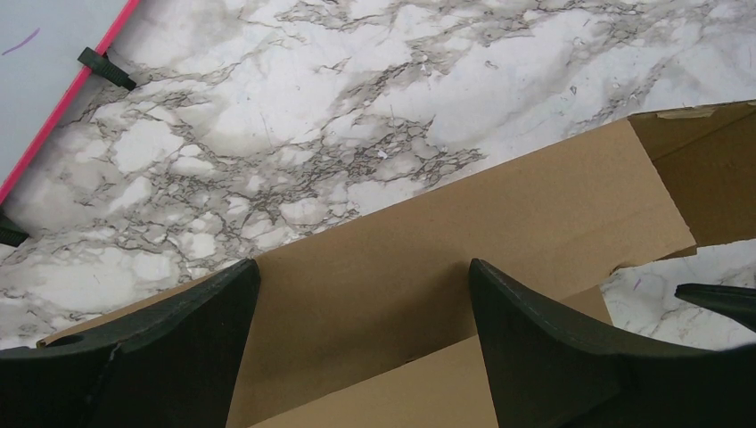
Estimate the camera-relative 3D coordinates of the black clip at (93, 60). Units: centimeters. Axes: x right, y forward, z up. -22.1, 29.2, 12.1
